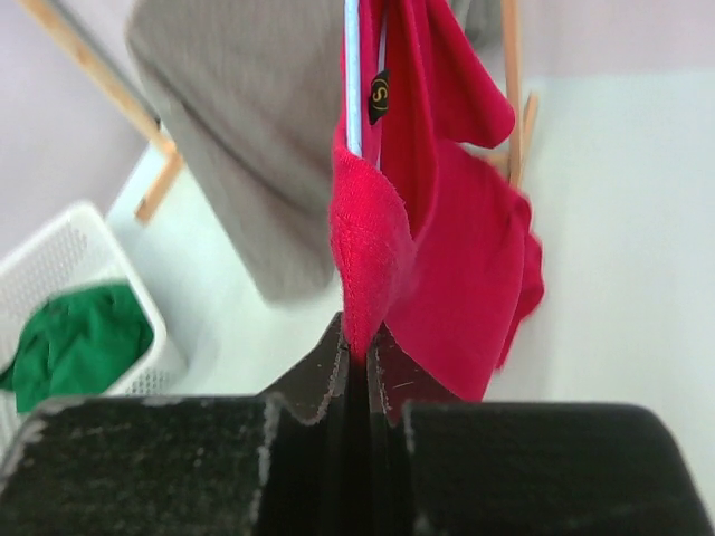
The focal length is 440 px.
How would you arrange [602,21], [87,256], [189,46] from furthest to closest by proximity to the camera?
[87,256] → [602,21] → [189,46]

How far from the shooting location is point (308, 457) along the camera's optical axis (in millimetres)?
47

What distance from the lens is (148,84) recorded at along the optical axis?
0.35 meters

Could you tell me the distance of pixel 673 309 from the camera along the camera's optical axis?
434 millimetres

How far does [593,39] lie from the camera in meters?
0.57

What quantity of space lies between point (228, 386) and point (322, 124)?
0.34 meters

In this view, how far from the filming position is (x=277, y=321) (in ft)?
1.88

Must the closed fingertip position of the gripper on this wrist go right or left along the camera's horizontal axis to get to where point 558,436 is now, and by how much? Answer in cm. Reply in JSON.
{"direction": "right", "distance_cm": 1.6}

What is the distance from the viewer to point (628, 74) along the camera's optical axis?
598mm

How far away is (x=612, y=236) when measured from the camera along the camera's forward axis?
1.611ft

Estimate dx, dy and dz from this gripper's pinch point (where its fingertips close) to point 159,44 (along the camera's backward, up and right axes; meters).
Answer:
(-0.195, 0.198, -0.161)

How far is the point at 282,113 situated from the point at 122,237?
46.7cm

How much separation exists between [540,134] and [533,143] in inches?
0.70

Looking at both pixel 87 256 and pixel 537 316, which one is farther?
pixel 87 256

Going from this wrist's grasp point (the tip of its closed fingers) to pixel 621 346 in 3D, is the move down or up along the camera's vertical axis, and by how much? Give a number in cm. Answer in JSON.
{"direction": "down", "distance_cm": 5.9}

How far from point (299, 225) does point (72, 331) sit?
1.018 feet

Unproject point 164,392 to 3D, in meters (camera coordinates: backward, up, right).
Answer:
(-0.567, -0.159, -0.258)

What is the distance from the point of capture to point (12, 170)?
714 mm

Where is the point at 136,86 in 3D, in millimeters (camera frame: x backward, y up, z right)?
(-883, 377, -461)

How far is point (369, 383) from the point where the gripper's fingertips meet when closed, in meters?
0.06

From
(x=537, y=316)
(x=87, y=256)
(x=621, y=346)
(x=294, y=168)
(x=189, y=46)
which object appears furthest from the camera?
(x=87, y=256)

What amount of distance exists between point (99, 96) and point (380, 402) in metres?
0.97

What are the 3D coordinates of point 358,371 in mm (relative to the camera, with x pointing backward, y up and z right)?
(-96, -22, -1)

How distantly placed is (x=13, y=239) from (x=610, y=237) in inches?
35.38

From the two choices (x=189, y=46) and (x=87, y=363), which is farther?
(x=87, y=363)

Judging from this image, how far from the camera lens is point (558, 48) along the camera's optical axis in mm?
598
